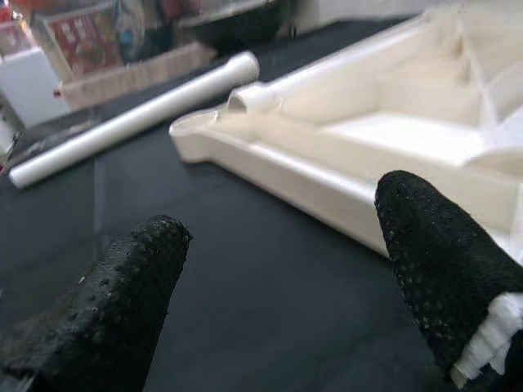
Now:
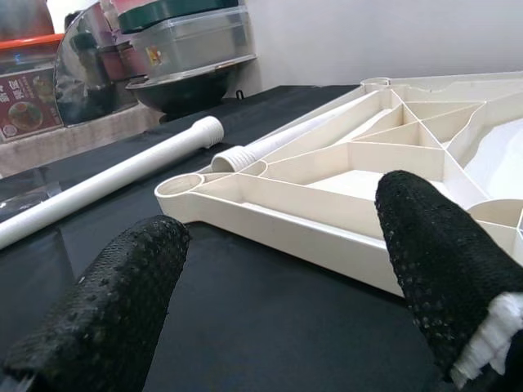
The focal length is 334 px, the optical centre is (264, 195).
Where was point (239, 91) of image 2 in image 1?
[292, 26]
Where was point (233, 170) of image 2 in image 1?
[248, 110]
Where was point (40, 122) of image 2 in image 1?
[103, 61]
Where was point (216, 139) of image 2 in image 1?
[251, 76]
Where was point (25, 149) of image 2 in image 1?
[91, 88]
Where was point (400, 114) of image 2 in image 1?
[457, 47]
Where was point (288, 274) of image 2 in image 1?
[277, 219]
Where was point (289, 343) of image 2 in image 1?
[255, 285]
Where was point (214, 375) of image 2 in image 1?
[181, 304]
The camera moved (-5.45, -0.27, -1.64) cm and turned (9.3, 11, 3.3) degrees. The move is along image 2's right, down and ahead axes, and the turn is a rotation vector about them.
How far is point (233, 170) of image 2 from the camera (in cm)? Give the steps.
Same point in image 1: (248, 110)
Lens distortion: small
With the camera's turn undone = (248, 110) rotated by (-9.3, -11, -3.3) degrees = (180, 167)
Disparity in x = 180 − 233 = -53 px
Pixels from centre = 180 − 264 = -84 px
Depth = (focal length × move right − pixels from centre × move ahead) / disparity = (334 × (-5.45) − (-84) × (-1.64)) / (-53) = (-1820.3 − 137.76) / (-53) = -1958.06 / (-53) = 36.9 cm
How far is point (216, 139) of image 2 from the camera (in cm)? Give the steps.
Same point in image 1: (251, 76)
Lens distortion: small
With the camera's turn undone = (251, 76) rotated by (-9.3, -11, -3.3) degrees = (182, 135)
Disparity in x = 182 − 216 = -34 px
Pixels from centre = 182 − 264 = -82 px
Depth = (focal length × move right − pixels from centre × move ahead) / disparity = (334 × (-5.45) − (-82) × (-1.64)) / (-34) = (-1820.3 − 134.48) / (-34) = -1954.78 / (-34) = 57.5 cm
